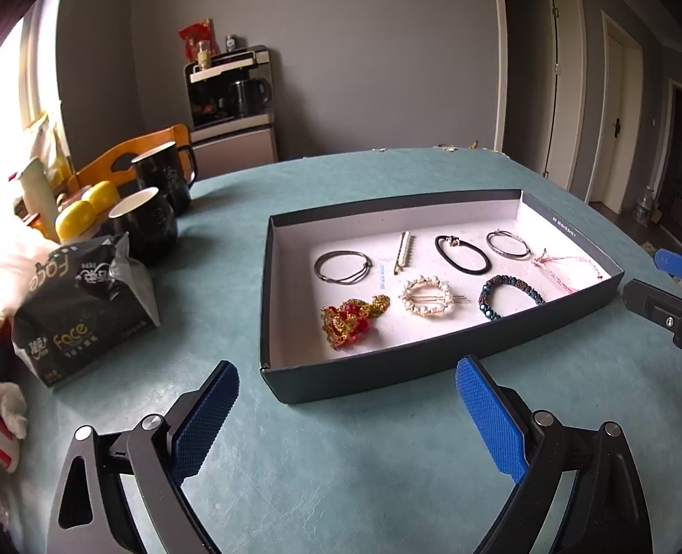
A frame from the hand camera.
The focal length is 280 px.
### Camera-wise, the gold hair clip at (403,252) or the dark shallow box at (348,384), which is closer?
the dark shallow box

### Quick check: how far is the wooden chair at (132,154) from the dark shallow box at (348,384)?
around 79.2 centimetres

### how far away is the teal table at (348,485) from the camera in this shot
around 11.4 centimetres

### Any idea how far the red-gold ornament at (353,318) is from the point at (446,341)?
around 6.0 centimetres

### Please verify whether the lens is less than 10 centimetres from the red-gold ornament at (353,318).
no

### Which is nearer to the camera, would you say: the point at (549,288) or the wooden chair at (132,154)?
the point at (549,288)

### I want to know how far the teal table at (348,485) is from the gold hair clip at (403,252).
around 19.9 centimetres

